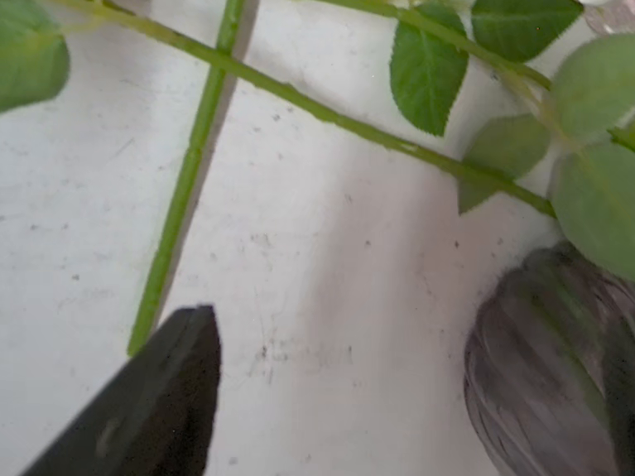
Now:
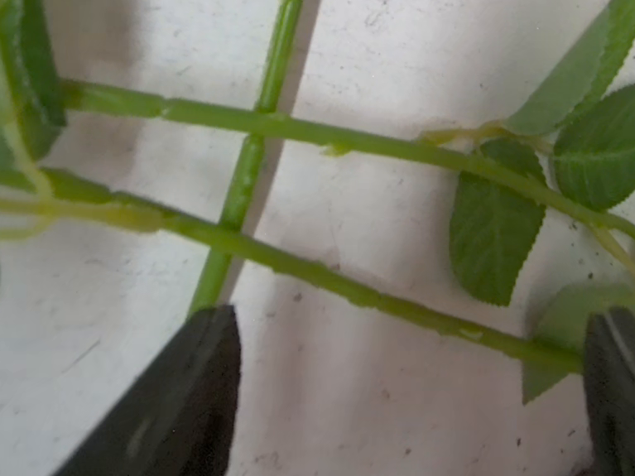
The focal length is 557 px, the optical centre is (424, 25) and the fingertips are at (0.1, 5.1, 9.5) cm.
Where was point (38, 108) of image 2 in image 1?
out of view
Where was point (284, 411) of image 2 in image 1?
[271, 203]
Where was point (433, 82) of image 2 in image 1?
out of view
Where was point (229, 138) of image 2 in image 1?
out of view
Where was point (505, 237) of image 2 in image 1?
[435, 78]
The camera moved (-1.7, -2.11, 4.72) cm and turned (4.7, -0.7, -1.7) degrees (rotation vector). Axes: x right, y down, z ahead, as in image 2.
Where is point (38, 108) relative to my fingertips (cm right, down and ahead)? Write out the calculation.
Same point in image 1: out of view, so can't triangulate
Depth ≈ 9.2 cm
Right of the camera = (x - centre x) * depth / focal length = (38 - 424) * 9.2 / 557 = -6.4 cm
Down from the camera = (y - centre y) * depth / focal length = (108 - 25) * 9.2 / 557 = 1.4 cm
From the fingertips = (right, down, depth) - fingertips = (-6.4, 1.4, 9.2) - (0.1, 5.1, 9.5) = (-6.5, -3.7, -0.3) cm
Between the fingers? no
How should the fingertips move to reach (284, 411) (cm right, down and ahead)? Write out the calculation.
Same point in image 1: (271, 203)
Lens distortion: small
Corrected for the turn = (271, 203) rotated by (-4.7, 0.7, 1.7) degrees = (268, 249)
Parallax in y = 249 - 411 = -162 px
Pixels from centre = 249 - 25 = 224 px
Depth = (focal length * move down - pixels from centre * move ahead) / parallax = (557 * (-2.11) - 224 * 4.72) / (-162) = (-1175.27 - 1057.28) / (-162) = -2232.55 / (-162) = 13.8 cm
Right of the camera ≈ -3.5 cm
Down from the camera ≈ 8.9 cm
From the fingertips = (right, down, depth) - fingertips = (-3.5, 8.9, 13.8) - (0.1, 5.1, 9.5) = (-3.6, 3.8, 4.3) cm
Between the fingers? no
